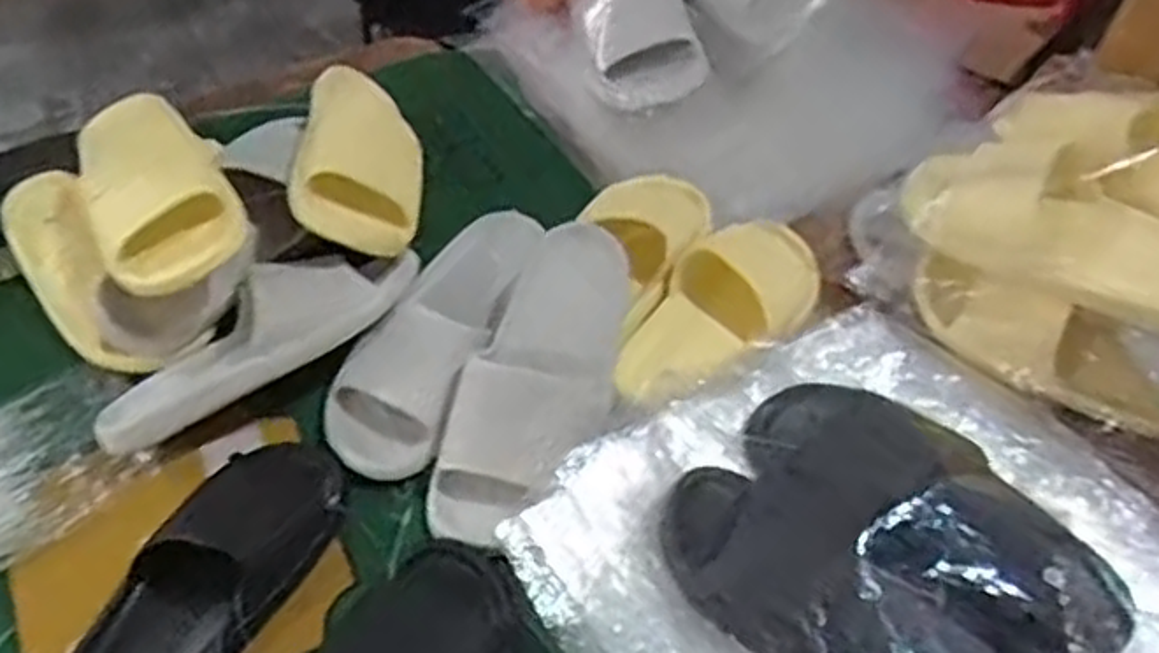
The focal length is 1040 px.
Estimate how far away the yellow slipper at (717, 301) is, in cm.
84.0
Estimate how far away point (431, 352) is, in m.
0.768
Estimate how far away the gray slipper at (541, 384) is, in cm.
75.7
